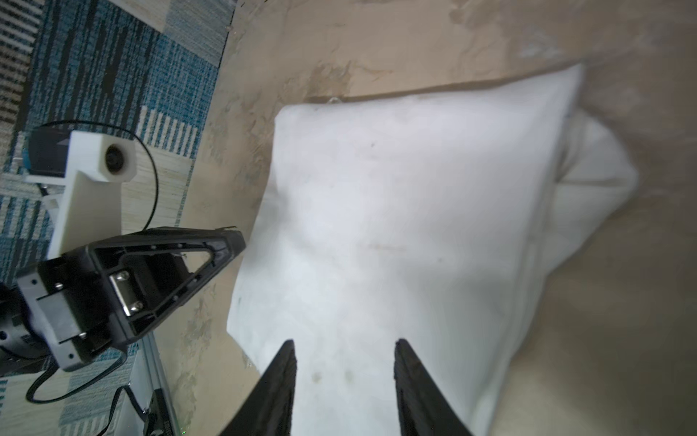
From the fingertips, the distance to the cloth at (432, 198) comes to 9.6 centimeters.
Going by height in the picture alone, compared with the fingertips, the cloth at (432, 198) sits higher.
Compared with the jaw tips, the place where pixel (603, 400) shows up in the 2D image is lower.
